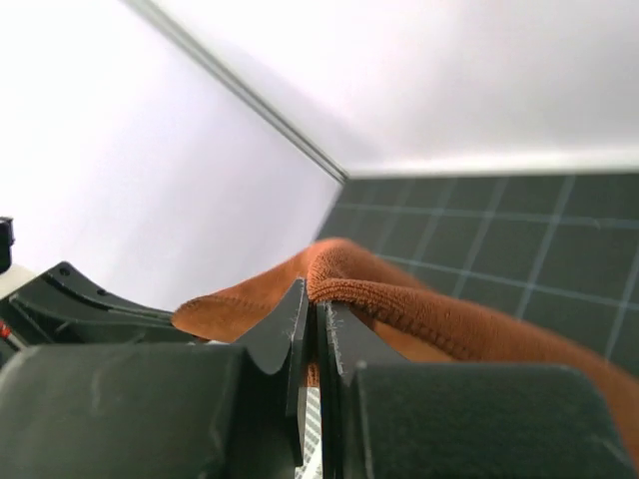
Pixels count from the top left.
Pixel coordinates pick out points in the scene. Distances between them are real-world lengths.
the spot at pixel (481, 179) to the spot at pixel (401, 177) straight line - 19.5 cm
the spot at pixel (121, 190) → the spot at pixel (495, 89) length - 68.5 cm
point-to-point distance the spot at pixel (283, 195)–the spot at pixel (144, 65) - 40.3 cm
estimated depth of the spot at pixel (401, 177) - 85.0 cm
